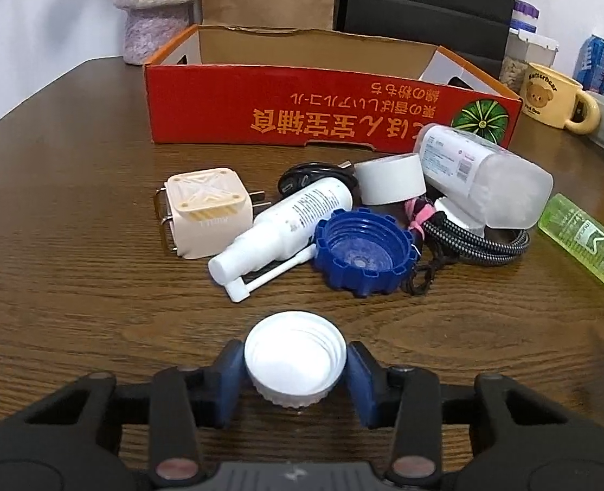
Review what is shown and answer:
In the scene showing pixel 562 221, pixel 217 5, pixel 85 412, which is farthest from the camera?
pixel 217 5

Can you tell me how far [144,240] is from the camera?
0.23 meters

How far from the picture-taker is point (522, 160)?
228 mm

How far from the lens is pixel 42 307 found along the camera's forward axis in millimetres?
178

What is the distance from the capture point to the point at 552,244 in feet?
0.86

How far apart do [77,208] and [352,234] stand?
7.24 inches

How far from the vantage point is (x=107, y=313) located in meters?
0.18

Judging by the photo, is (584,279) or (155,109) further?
(155,109)

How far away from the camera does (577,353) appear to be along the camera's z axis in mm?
182

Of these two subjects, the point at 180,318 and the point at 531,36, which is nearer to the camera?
the point at 180,318

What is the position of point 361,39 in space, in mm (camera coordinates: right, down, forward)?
(79, -269, 477)

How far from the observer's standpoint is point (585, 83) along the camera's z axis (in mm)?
609

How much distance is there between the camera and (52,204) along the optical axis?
24.8 cm

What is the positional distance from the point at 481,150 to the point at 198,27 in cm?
39.6

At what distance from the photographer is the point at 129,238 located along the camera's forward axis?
0.23 m

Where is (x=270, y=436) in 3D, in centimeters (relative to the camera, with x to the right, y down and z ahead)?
(-1.2, 7.3, 14.3)

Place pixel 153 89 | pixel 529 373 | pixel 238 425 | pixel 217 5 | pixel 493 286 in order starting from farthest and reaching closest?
pixel 217 5, pixel 153 89, pixel 493 286, pixel 529 373, pixel 238 425

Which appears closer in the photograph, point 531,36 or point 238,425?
point 238,425

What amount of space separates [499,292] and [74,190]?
296 millimetres

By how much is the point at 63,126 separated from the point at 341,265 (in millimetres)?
341

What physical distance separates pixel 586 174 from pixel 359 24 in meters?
0.36

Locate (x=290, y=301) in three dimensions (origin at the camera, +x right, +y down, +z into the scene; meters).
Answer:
(-0.006, 0.028, 0.199)

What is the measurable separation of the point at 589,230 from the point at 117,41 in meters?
0.74
